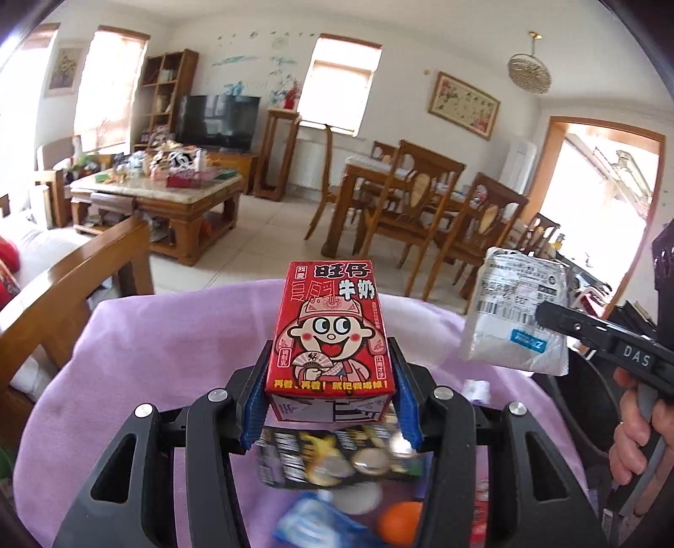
Prompt: Find the distance between point 331,487 and the camera. A rough figure will do.
Response: 13 cm.

Prompt: Compute the depth of point 541,362 in camera coordinates. A rough figure will do.
Response: 13 cm.

Prompt: Which is at less depth: point 342,206 or point 354,224?
Response: Point 342,206.

Prompt: If you measured straight from point 331,487 to point 143,112 with a ruler, what would you get? A rough figure will do.
Response: 447 cm.

